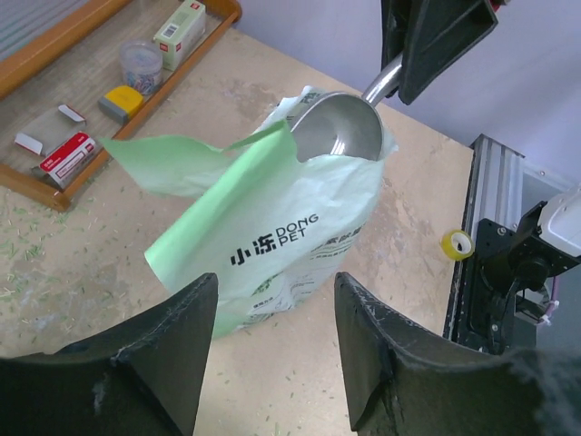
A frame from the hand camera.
<question>In a left-right flipped copy of this image, is the gripper to the left or right of the grey metal scoop at x=339, y=123?</question>
<answer>right</answer>
<question>Would a leftward sideways sweep of the gripper, in the camera's view, be the direction that could clip the grey metal scoop at x=339, y=123?</question>
<answer>no</answer>
